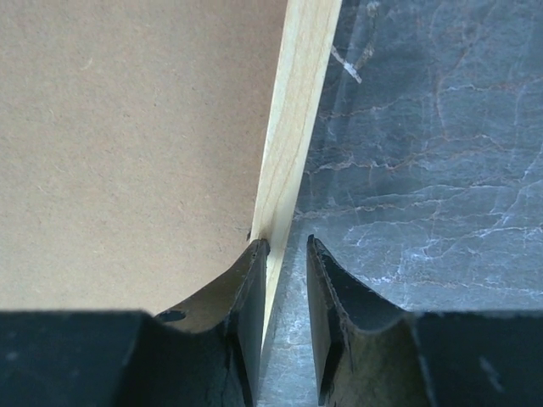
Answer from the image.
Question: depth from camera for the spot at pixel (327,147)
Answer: 14.0 cm

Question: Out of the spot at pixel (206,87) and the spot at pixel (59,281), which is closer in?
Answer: the spot at pixel (206,87)

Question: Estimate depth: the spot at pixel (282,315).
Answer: 19.6 cm

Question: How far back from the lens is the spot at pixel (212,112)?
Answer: 13.4 cm

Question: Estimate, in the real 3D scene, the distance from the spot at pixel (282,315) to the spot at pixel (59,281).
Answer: 11.8 cm

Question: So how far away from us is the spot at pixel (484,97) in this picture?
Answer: 12.3 cm

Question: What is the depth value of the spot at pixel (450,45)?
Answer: 11.6 cm

